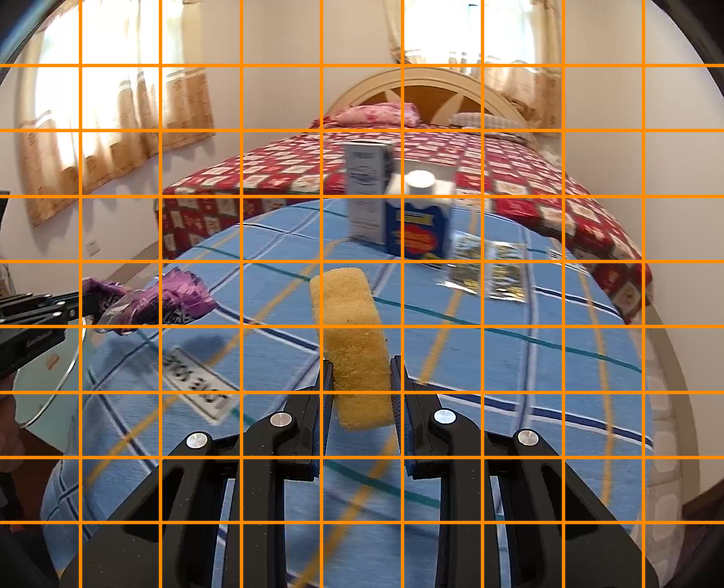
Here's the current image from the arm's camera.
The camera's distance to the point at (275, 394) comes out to 18.7 cm.
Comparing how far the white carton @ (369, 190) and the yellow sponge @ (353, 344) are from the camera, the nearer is the yellow sponge.
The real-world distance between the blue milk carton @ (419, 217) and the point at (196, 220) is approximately 86.8 cm.
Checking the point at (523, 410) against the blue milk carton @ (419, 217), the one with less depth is the point at (523, 410).
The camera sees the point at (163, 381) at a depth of 18.6 cm.
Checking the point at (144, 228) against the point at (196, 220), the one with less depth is the point at (196, 220).
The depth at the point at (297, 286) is 28.2 cm.
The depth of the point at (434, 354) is 20.8 cm.
